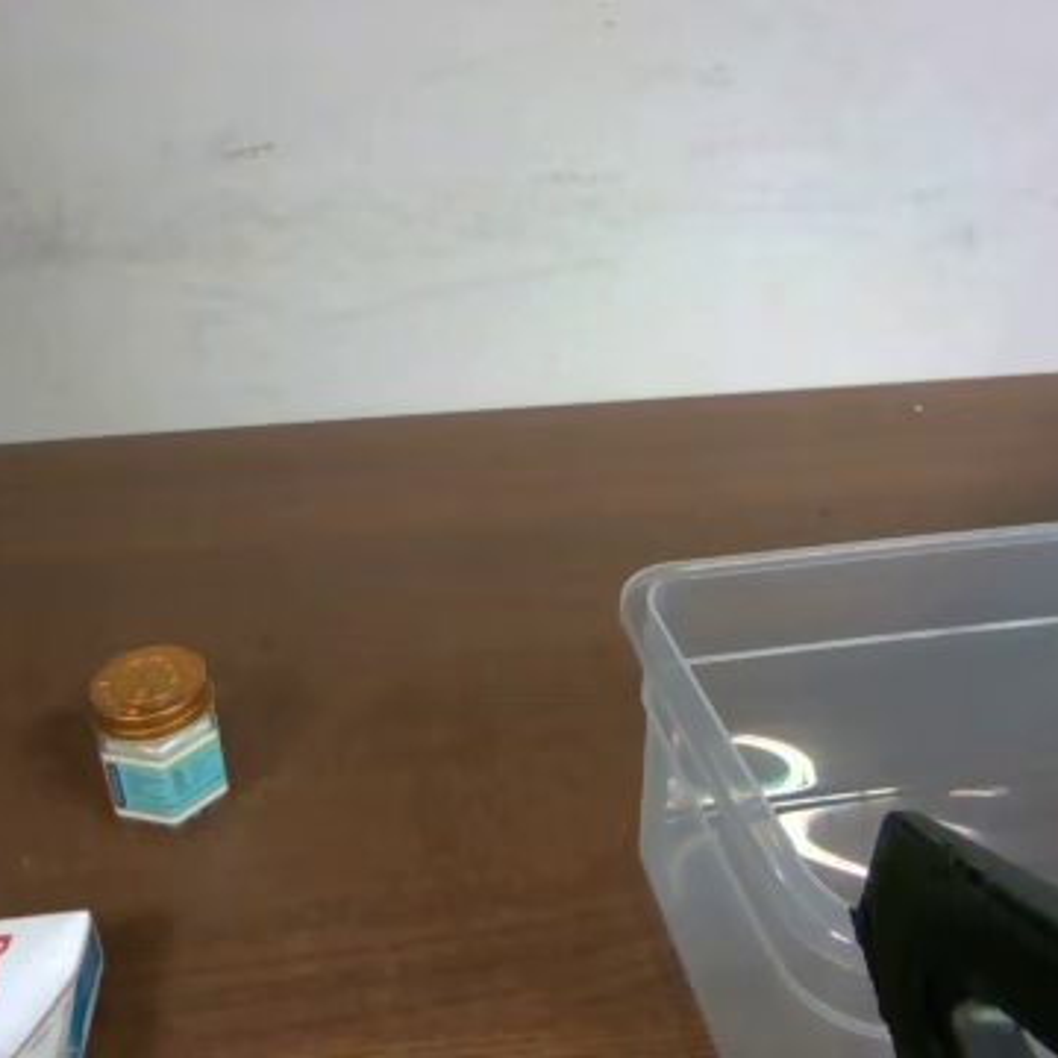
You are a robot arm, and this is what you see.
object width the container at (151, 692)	3.7 cm
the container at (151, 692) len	6.0 cm
